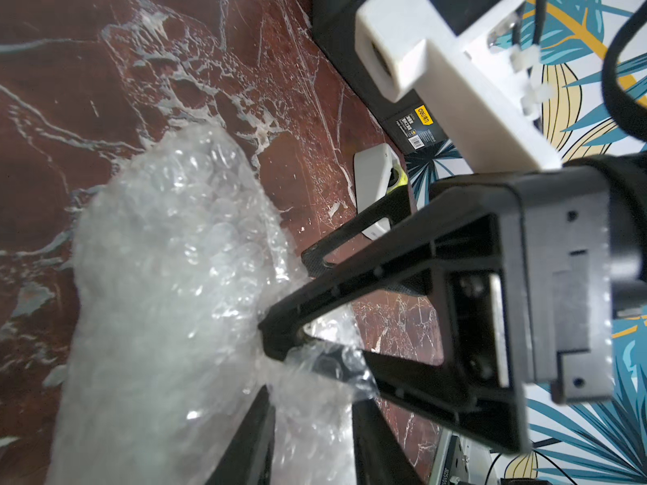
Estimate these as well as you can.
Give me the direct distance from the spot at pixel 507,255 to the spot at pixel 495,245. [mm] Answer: Around 3 mm
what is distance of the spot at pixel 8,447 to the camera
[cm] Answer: Around 9.5 cm
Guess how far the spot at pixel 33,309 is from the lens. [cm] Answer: Around 10.7 cm
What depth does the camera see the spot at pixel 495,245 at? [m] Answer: Around 0.063 m
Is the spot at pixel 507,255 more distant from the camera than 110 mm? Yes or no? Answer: No
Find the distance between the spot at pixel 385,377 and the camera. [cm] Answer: Around 8.6 cm
